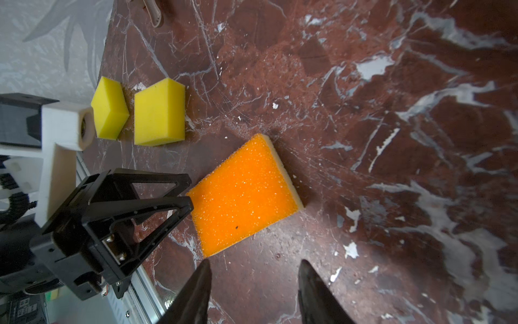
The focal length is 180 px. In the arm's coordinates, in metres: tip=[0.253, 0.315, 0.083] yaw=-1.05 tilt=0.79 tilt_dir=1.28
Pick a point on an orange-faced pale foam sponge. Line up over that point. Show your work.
Orange-faced pale foam sponge: pixel (245, 196)
Spot straight below the gripper: (299, 232)
Error right in the picture ≈ -0.041 m
Error up in the picture ≈ 0.028 m
Picture right, in the arm's axes = (cos(yaw), sin(yaw)) = (cos(-1.05), sin(-1.05)) = (0.498, -0.867)
Picture up, in the arm's axes = (-sin(yaw), cos(yaw)) = (0.867, 0.498)
Move = error right × picture right + error up × picture up = -0.041 × (0.498, -0.867) + 0.028 × (0.867, 0.498) = (0.004, 0.049) m
Target = tip + move = (0.253, 0.315) + (0.004, 0.049) = (0.257, 0.364) m
Distance to move = √(0.004² + 0.049²) = 0.049 m
Lined up already (within 0.02 m)? 0.049 ≥ 0.02, so no
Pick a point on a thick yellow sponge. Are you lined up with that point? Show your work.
Thick yellow sponge: pixel (159, 101)
Spot straight below the gripper: (299, 232)
Error right in the picture ≈ -0.172 m
Error up in the picture ≈ 0.136 m
Picture right, in the arm's axes = (cos(yaw), sin(yaw)) = (cos(-1.05), sin(-1.05)) = (0.498, -0.867)
Picture up, in the arm's axes = (-sin(yaw), cos(yaw)) = (0.867, 0.498)
Move = error right × picture right + error up × picture up = -0.172 × (0.498, -0.867) + 0.136 × (0.867, 0.498) = (0.032, 0.217) m
Target = tip + move = (0.253, 0.315) + (0.032, 0.217) = (0.285, 0.532) m
Distance to move = √(0.032² + 0.217²) = 0.219 m
Lined up (within 0.02 m)? 0.219 ≥ 0.02, so no
